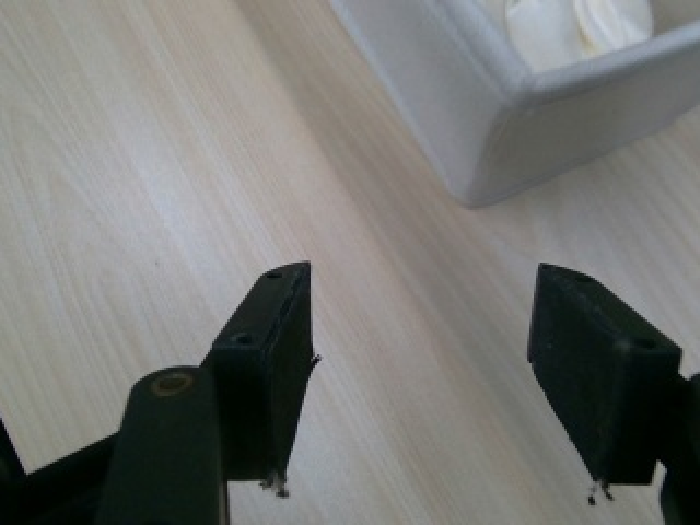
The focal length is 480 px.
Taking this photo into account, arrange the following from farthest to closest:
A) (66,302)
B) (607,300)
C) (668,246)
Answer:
(66,302)
(668,246)
(607,300)

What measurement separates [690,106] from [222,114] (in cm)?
19.6

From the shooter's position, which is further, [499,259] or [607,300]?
[499,259]

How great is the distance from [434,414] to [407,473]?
0.086 feet

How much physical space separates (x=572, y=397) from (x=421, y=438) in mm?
124

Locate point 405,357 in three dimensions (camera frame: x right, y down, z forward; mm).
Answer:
(24, 40, 200)

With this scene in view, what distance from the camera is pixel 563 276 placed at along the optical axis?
89 millimetres

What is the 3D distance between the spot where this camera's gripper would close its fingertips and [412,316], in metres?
0.092

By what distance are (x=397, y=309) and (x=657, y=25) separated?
153 mm

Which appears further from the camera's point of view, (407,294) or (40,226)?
(40,226)

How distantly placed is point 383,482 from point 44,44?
260mm

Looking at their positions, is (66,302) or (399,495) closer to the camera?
(399,495)

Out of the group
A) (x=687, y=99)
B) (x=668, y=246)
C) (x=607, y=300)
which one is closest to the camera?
(x=607, y=300)

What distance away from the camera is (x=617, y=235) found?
194 mm

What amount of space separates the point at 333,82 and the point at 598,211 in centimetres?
13.0

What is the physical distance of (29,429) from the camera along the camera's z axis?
0.218m

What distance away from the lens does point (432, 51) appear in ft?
0.433

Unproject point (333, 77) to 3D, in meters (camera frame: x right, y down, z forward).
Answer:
(-0.007, -0.084, 0.218)

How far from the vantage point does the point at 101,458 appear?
0.064m

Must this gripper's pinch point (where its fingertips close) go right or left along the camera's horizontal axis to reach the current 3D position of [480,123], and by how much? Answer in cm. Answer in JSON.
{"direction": "right", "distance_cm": 2.0}

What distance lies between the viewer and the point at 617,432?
2.73 inches

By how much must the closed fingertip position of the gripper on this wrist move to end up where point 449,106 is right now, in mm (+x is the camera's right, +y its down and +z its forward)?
(15, -54, 31)

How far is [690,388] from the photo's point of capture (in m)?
0.064

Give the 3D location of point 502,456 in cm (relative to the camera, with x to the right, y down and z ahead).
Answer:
(6.2, 7.9, 19.0)

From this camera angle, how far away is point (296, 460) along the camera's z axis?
201mm

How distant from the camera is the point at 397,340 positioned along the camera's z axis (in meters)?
0.202

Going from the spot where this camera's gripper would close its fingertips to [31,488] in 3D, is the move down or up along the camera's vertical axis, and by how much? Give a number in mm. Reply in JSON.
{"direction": "down", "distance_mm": 21}
